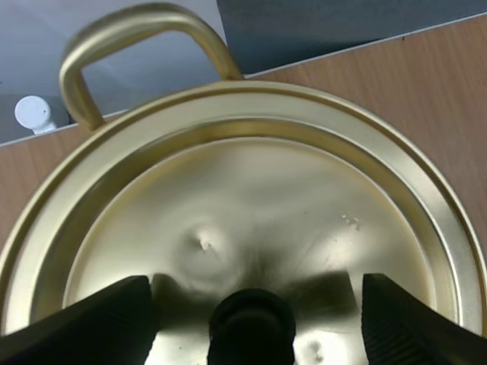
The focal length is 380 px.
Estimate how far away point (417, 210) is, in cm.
13.8
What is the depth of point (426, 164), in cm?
13.7
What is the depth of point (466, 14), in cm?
21.4
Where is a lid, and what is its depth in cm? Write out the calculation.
Position in the image: (225, 187)
Edges: (3, 252), (481, 254)
Size in the image = sqrt((481 - 3)^2 + (254 - 252)^2) = 478 px
True size ≈ 16.3 cm
Distance = focal length * true size / size in the image = 380 * 16.3 / 478 = 13.0 cm
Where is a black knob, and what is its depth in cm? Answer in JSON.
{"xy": [250, 358], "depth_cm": 10.3}
